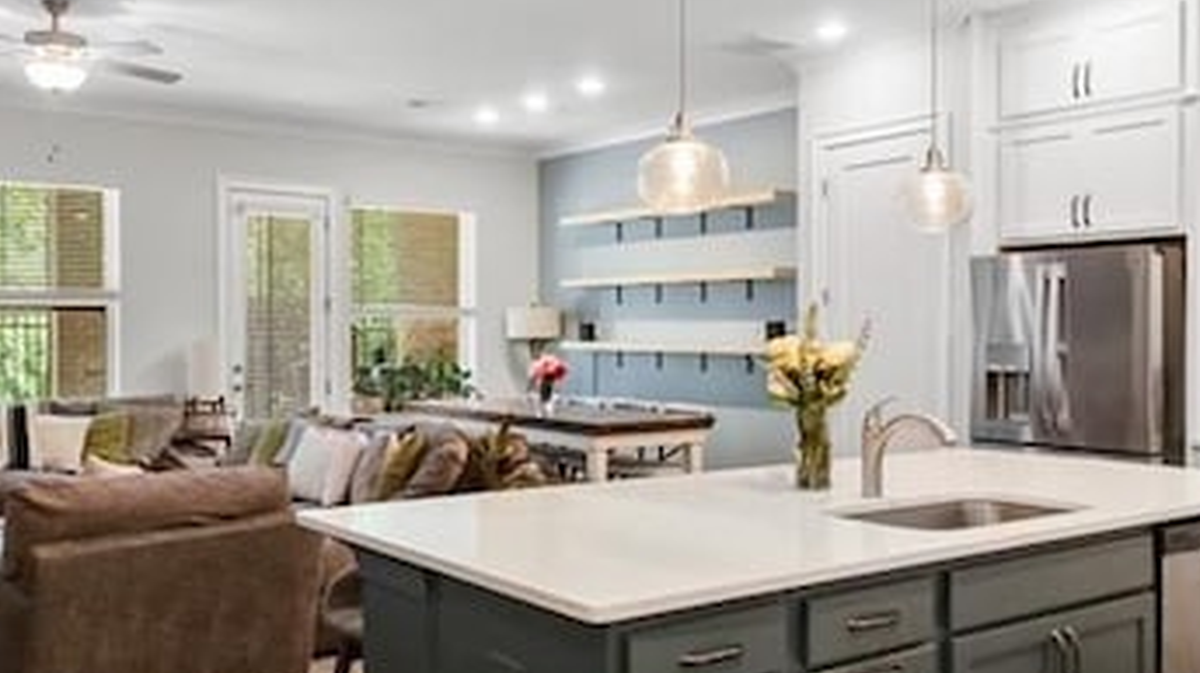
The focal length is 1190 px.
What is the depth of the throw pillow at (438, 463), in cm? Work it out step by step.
Endpoints: (460, 430), (399, 496)
Physical span: about 36.5 cm
Apparent span = sqrt((460 - 399)^2 + (496 - 430)^2) = 90 px
Distance from the camera = focal length * physical span / apparent span = 1190 * 36.5 / 90 = 482.6 cm
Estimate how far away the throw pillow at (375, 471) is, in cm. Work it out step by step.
Endpoints: (379, 430), (364, 503)
Physical span: about 33.6 cm
Apparent span = sqrt((379 - 364)^2 + (503 - 430)^2) = 75 px
Distance from the camera = focal length * physical span / apparent span = 1190 * 33.6 / 75 = 533.1 cm
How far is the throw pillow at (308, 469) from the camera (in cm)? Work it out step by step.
Endpoints: (309, 426), (309, 504)
Physical span: about 38.2 cm
Apparent span = 504 - 426 = 78 px
Distance from the camera = focal length * physical span / apparent span = 1190 * 38.2 / 78 = 582.8 cm
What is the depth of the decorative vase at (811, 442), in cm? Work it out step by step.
Endpoints: (814, 405), (813, 490)
Physical span: about 23.5 cm
Apparent span = sqrt((814 - 813)^2 + (490 - 405)^2) = 85 px
Distance from the camera = focal length * physical span / apparent span = 1190 * 23.5 / 85 = 329.0 cm
